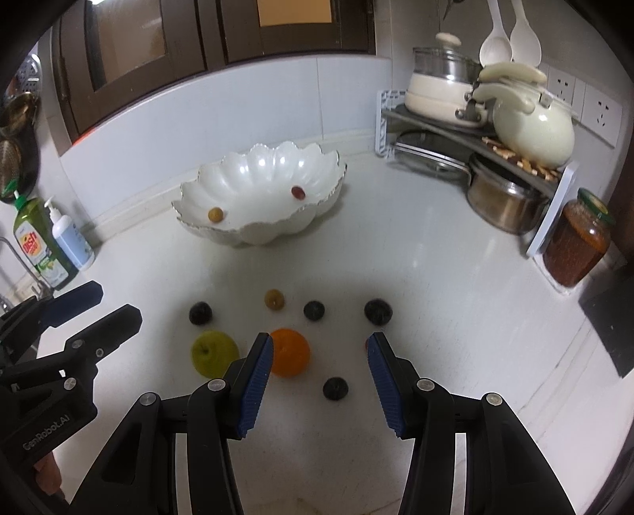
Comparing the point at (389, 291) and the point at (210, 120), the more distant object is the point at (210, 120).
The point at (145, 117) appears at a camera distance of 0.308 m.
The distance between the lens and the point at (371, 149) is 0.551 m.
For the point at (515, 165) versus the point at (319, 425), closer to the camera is the point at (319, 425).
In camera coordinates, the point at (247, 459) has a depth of 0.165 m.
